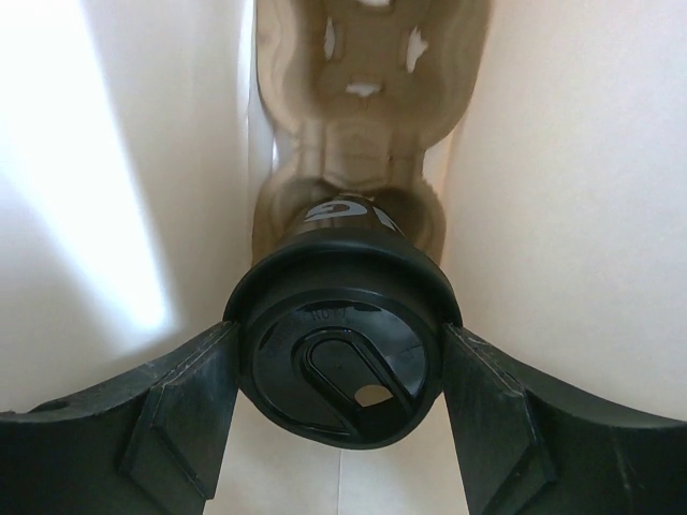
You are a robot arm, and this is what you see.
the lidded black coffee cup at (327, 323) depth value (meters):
0.134
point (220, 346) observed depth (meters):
0.113
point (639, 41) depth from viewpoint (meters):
0.147
